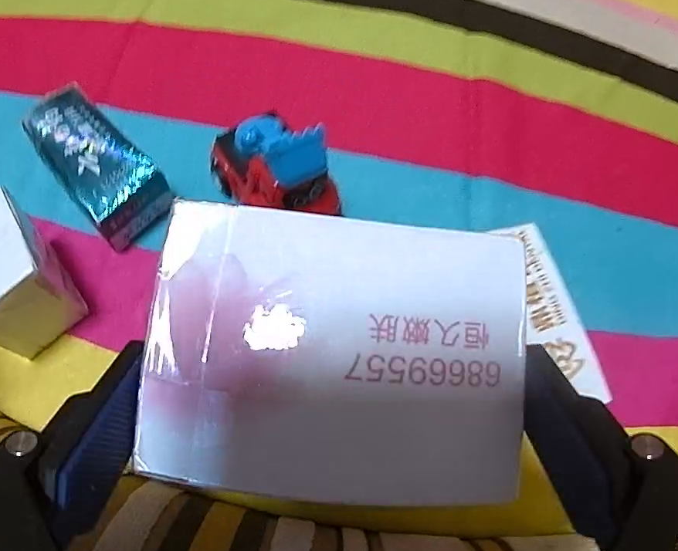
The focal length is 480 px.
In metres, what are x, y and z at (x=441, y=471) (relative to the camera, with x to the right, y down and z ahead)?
(0.022, 0.043, 0.095)

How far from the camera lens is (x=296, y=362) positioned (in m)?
0.10

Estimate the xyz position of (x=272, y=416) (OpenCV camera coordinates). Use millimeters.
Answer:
(-14, 29, 95)

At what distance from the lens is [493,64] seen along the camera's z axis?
23.7cm

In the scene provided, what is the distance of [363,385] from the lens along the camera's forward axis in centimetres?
9.8

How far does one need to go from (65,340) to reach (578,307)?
0.666 ft

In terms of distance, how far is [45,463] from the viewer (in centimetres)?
6.6

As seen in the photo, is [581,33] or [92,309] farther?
[581,33]

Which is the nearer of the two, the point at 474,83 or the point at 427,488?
the point at 427,488

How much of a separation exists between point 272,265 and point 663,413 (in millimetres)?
178

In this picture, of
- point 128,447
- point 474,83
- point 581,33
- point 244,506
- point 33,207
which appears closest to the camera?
point 128,447

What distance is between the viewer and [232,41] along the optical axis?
8.82 inches

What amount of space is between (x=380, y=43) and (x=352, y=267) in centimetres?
18.0

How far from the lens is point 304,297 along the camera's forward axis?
0.10 metres

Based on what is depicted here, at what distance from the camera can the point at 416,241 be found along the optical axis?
0.348 ft

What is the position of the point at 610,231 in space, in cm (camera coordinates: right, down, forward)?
(12.9, -1.7, 19.9)

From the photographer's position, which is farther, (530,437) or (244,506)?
(244,506)

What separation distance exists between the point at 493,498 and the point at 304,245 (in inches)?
2.82

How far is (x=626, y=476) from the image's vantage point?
0.215ft

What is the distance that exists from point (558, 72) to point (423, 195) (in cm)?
13.7

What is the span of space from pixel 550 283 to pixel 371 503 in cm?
11.2

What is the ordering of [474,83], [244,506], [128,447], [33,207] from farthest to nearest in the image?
1. [474,83]
2. [33,207]
3. [244,506]
4. [128,447]

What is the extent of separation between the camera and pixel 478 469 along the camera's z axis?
3.76 inches
